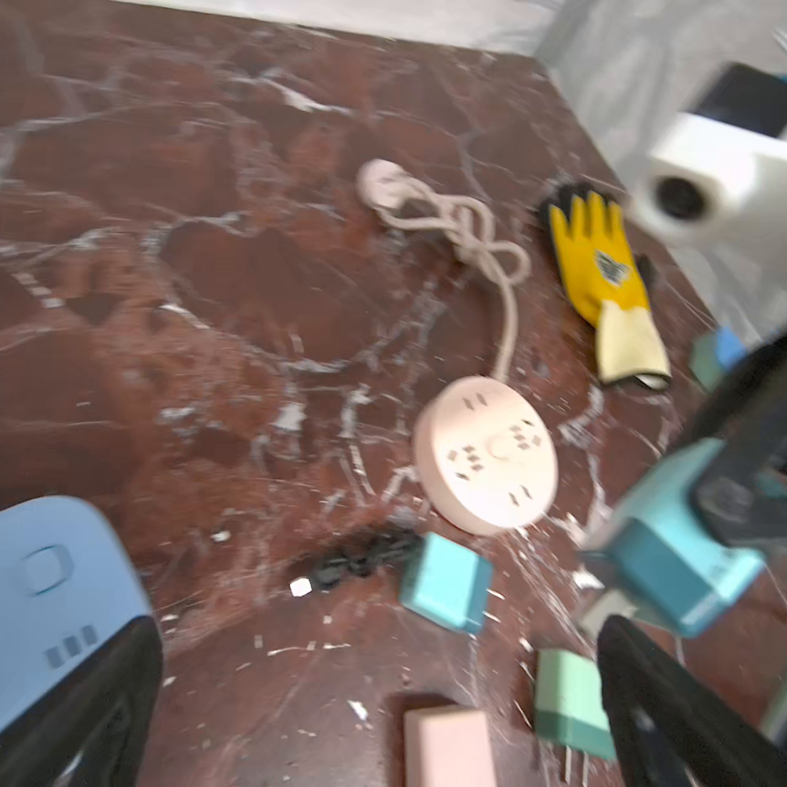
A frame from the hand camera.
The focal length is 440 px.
What's the along-axis gap between the gripper tips and the teal plug at x=445, y=583? Answer in a sentence.

I'd say 11.7 cm.

How far are the gripper fingertips from the yellow glove at x=603, y=280? Tell me briefly.

Approximately 43.6 cm.

how far left or right do the fingers have to go to be in line with the teal plug at x=445, y=583
Tell me briefly.

3.9 cm to the right, more or less.

